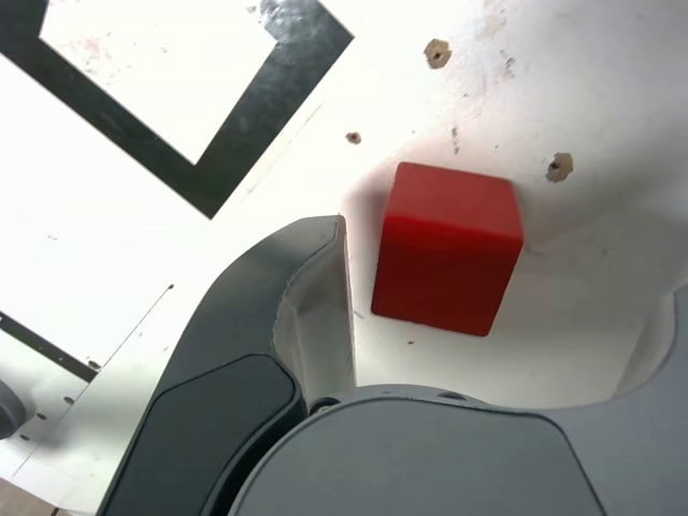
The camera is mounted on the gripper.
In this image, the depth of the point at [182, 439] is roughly 63 mm.
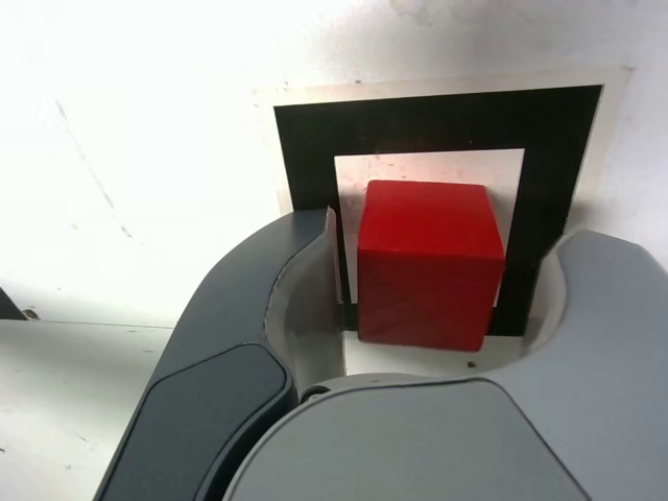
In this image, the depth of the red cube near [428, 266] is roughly 110 mm.
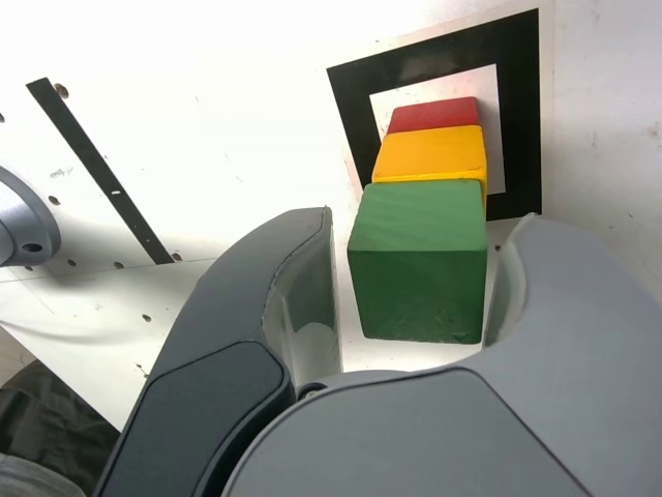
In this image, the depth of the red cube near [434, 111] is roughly 192 mm.
